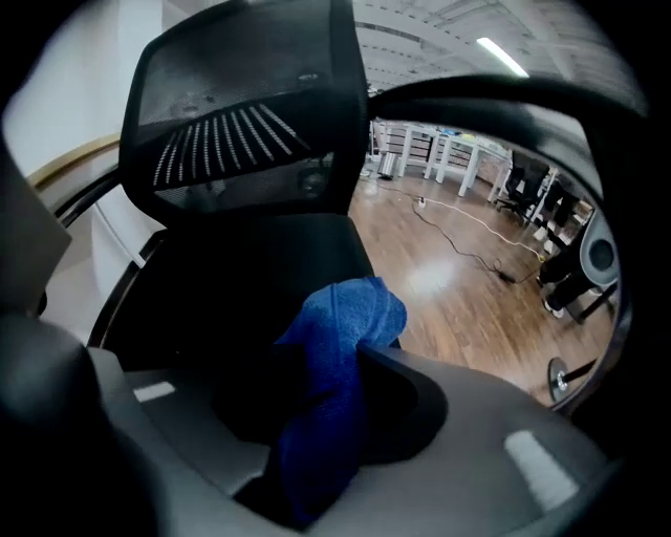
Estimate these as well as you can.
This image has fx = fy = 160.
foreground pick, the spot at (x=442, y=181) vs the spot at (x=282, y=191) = spot at (x=282, y=191)
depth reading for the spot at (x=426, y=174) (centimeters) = 214.6
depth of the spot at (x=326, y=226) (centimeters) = 29.9
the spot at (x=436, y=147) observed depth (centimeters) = 182.8
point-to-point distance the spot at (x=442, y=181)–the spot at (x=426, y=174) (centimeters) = 31.2
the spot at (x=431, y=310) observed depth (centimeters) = 64.7
